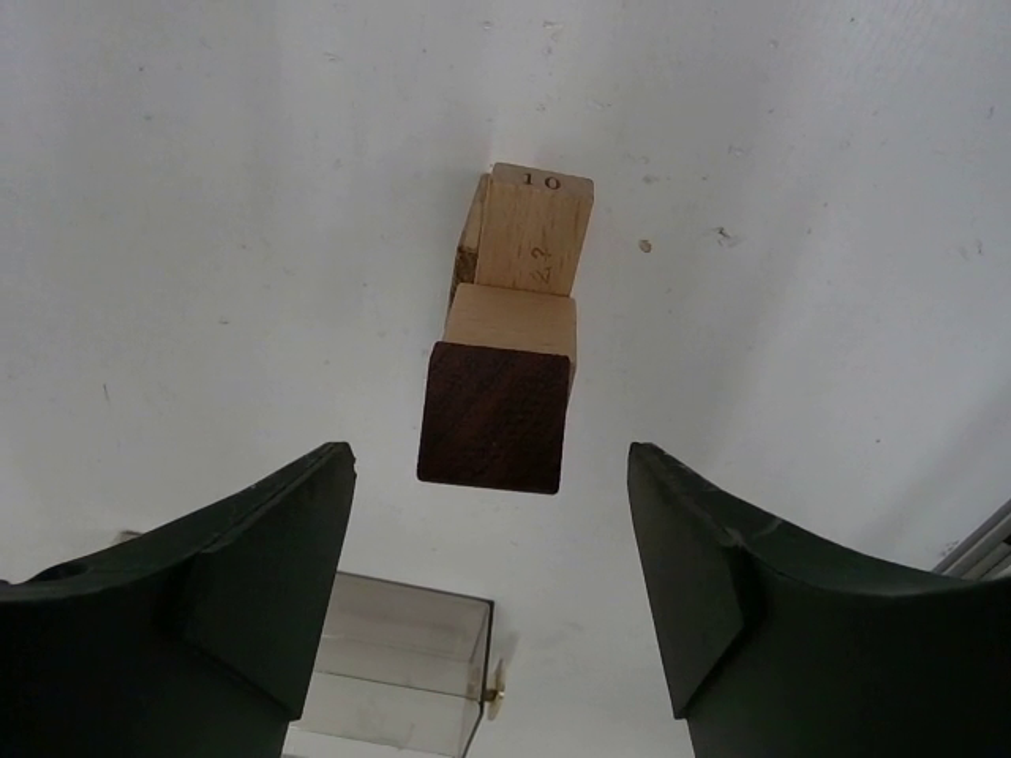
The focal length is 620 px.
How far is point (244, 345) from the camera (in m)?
0.263
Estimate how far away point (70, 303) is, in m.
0.256
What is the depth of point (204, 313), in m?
0.254
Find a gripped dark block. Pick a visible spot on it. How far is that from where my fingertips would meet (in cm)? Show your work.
Where the fingertips would meet: at (485, 455), depth ≈ 14.9 cm
Gripped dark block: at (493, 427), depth ≈ 13.2 cm
Forward = object depth - fingertip depth = 13.2 - 14.9 = -1.7 cm
Right of the fingertips ≈ 0.2 cm
Down from the fingertips ≈ -0.8 cm
Distance = √(forward² + right² + down²) = √((-1.7)² + 0.2² + (-0.8)²) = 1.9 cm
